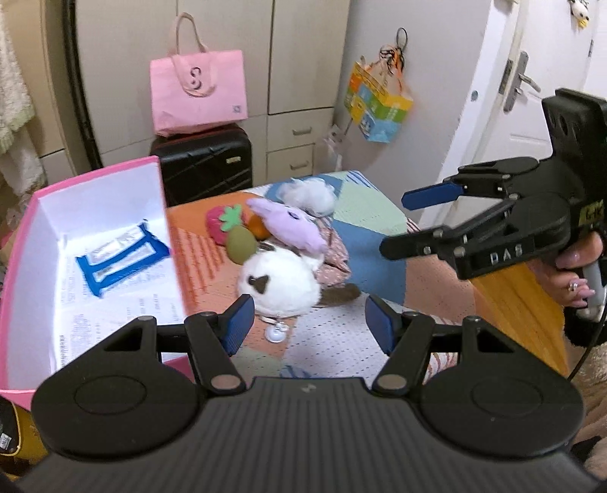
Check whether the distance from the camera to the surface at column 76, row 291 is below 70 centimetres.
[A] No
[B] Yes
B
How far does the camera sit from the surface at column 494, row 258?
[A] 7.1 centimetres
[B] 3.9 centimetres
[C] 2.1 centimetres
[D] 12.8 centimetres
D
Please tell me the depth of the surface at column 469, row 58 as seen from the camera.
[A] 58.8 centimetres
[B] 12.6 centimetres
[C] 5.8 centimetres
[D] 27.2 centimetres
A
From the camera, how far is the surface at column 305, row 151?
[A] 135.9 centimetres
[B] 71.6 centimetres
A
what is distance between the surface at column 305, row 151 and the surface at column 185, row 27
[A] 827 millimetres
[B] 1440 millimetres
A
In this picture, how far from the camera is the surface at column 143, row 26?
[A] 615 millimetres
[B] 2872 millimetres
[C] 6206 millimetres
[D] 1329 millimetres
A
